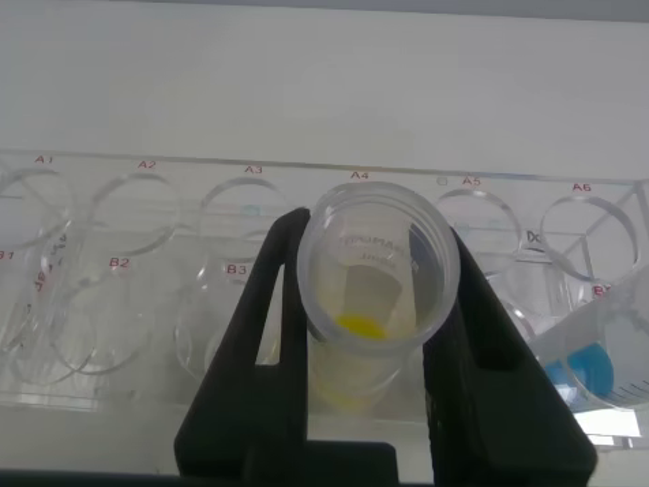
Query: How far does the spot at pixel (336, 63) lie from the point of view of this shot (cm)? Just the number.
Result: 26.7
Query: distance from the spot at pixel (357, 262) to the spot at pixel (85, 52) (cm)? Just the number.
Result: 24.6
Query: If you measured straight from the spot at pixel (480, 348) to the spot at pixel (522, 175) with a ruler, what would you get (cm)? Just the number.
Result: 17.5
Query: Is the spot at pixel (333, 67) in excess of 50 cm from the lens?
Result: no
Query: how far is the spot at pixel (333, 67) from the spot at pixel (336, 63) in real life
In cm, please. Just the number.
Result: 0.4
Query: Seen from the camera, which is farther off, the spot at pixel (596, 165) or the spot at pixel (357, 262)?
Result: spot at pixel (596, 165)
